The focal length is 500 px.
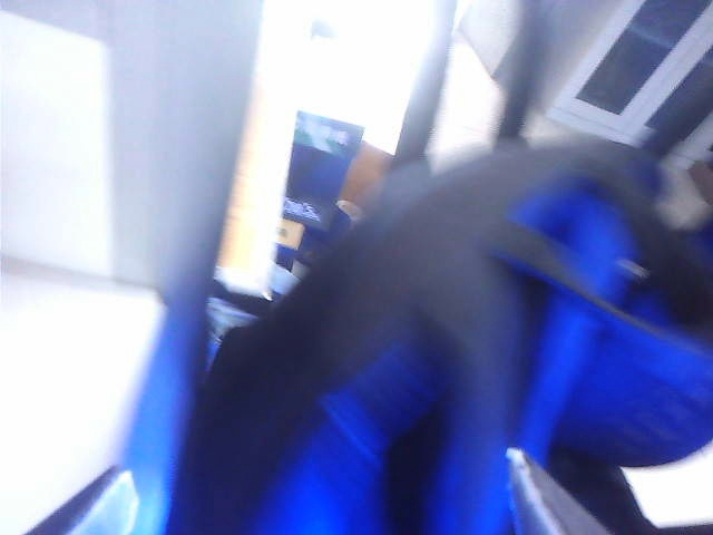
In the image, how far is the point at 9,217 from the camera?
0.724 feet

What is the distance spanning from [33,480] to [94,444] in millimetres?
23

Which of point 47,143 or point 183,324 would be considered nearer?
point 47,143

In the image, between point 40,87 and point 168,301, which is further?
point 168,301

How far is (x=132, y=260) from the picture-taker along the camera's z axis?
24.5 cm

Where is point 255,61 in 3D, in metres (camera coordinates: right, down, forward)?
(-0.039, -0.073, 0.179)

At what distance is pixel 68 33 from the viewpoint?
16.5 cm

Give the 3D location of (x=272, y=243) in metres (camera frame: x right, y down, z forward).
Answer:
(-0.069, -0.019, 0.371)

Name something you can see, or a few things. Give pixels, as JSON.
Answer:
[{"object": "backpack", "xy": [446, 369]}]

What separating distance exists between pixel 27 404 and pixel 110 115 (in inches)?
4.75

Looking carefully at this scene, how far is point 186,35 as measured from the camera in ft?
0.554

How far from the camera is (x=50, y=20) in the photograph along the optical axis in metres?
0.162

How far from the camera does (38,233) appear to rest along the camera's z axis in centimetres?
22.8

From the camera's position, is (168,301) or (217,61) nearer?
(217,61)

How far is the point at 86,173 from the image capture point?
0.676 ft

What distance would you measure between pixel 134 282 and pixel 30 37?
0.404 ft

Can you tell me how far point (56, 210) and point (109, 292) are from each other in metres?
0.049

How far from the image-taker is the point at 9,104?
0.182m
